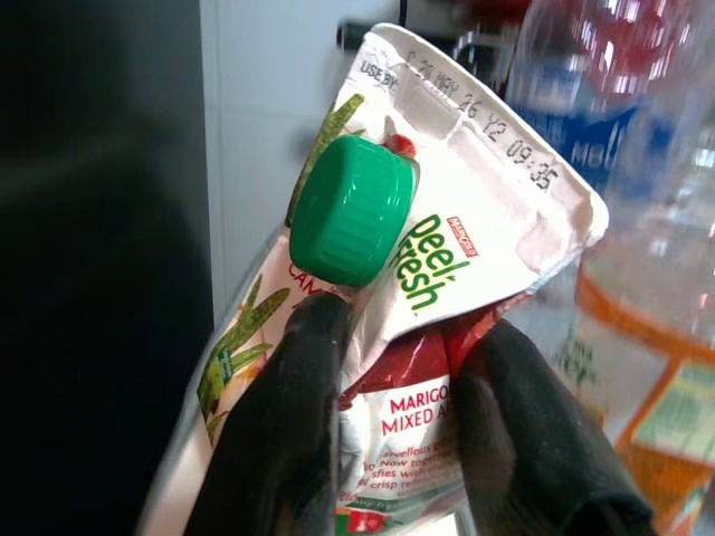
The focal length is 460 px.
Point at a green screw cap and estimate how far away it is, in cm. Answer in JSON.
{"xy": [351, 209], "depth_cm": 8.6}
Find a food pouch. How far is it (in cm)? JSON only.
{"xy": [448, 269], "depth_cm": 7.7}
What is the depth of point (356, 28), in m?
0.416
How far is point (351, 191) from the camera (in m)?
0.086
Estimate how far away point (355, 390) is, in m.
0.075
